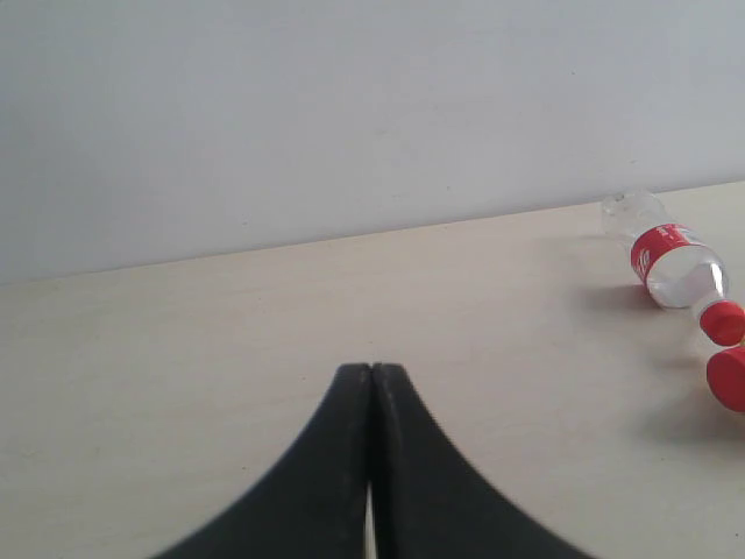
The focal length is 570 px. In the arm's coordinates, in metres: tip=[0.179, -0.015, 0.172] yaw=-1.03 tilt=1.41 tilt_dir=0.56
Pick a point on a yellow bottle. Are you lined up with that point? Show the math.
Yellow bottle: pixel (730, 375)
Going straight down, the gripper lands: below the picture
Error right in the picture ≈ 0.218 m
Error up in the picture ≈ 0.199 m
Picture right, in the arm's axes = (cos(yaw), sin(yaw)) = (cos(-1.03), sin(-1.03)) = (0.515, -0.857)
Picture up, in the arm's axes = (-sin(yaw), cos(yaw)) = (0.857, 0.515)
Move = error right · picture right + error up · picture up = 0.218 · (0.515, -0.857) + 0.199 · (0.857, 0.515) = (0.283, -0.084) m
New position = tip + move = (0.179, -0.015) + (0.283, -0.084) = (0.462, -0.099) m
Length of the move = √(0.283² + (-0.084)²) = 0.295 m
Lined up (within 0.02 m)? 0.295 ≥ 0.02, so no
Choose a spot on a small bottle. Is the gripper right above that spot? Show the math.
Small bottle: pixel (674, 263)
Going straight down, the gripper lands: below the picture
Error right in the picture ≈ 0.238 m
Error up in the picture ≈ 0.328 m
Picture right, in the arm's axes = (cos(yaw), sin(yaw)) = (cos(-1.03), sin(-1.03)) = (0.515, -0.857)
Picture up, in the arm's axes = (-sin(yaw), cos(yaw)) = (0.857, 0.515)
Move = error right · picture right + error up · picture up = 0.238 · (0.515, -0.857) + 0.328 · (0.857, 0.515) = (0.404, -0.035) m
New position = tip + move = (0.179, -0.015) + (0.404, -0.035) = (0.583, -0.050) m
Length of the move = √(0.404² + (-0.035)²) = 0.406 m
Lined up (within 0.02 m)? 0.406 ≥ 0.02, so no
